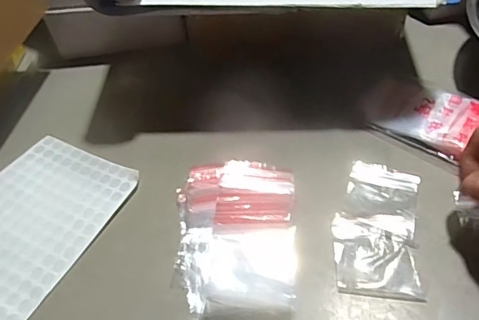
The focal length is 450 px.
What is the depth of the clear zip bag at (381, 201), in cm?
38.4
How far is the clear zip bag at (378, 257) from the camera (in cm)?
35.1
